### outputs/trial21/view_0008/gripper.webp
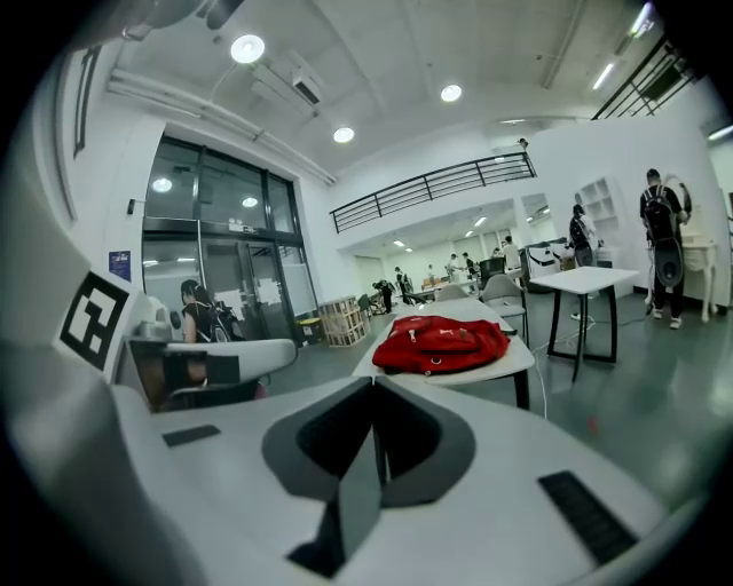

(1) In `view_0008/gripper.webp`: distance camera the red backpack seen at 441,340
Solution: 0.6 metres
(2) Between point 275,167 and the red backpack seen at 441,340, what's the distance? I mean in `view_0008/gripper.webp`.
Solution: 5.3 metres
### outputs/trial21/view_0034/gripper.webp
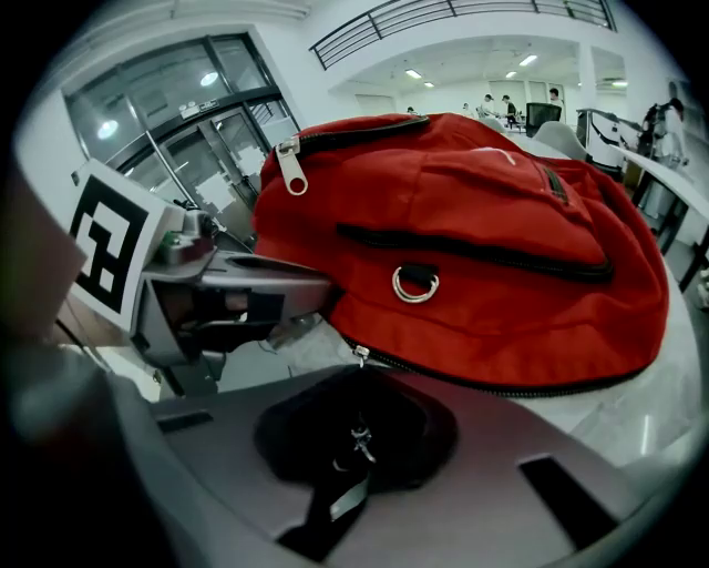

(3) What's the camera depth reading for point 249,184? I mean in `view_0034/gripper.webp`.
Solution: 2.4 metres
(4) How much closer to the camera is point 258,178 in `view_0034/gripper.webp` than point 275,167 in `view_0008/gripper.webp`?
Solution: 1.1 metres
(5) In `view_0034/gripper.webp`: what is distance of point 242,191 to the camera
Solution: 2.3 metres
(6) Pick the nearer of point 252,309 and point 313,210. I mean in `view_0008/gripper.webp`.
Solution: point 252,309
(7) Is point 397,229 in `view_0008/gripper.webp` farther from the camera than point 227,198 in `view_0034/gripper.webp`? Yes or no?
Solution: yes
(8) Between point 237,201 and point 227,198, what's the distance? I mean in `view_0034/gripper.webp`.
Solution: 0.2 metres
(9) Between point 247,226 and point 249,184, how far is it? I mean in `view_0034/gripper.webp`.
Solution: 0.7 metres
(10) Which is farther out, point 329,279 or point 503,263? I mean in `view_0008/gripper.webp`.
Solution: point 329,279
